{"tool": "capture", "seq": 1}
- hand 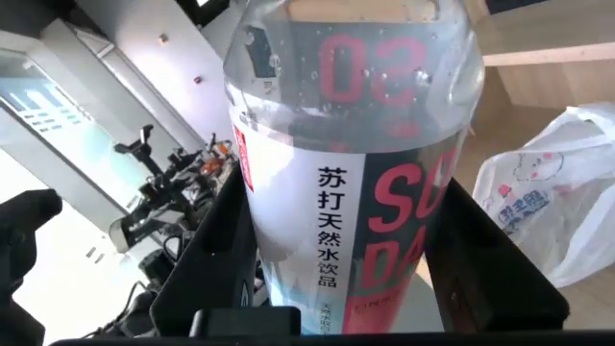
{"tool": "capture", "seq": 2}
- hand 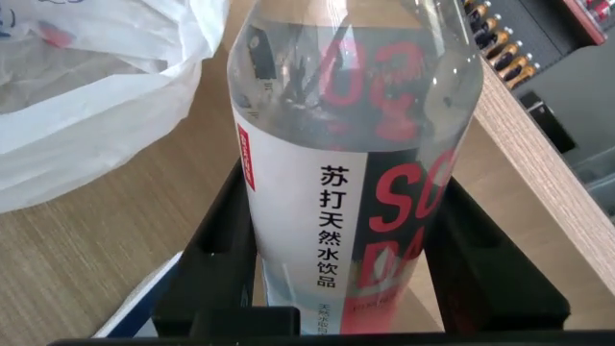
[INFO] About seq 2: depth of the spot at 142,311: 6.6 in
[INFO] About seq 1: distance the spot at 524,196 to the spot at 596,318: 8.8 in
